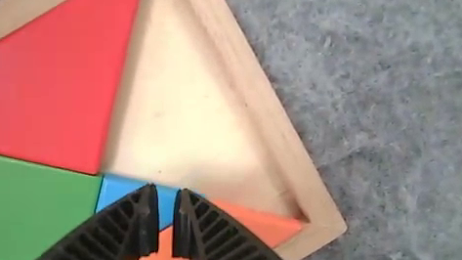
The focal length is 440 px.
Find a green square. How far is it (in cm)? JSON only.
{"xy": [28, 204], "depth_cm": 13.8}
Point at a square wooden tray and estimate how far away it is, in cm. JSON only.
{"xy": [256, 164], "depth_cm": 15.3}
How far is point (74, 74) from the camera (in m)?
0.135
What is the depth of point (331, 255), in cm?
16.3
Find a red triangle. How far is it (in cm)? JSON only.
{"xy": [32, 97], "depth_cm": 13.5}
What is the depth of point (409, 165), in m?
0.162
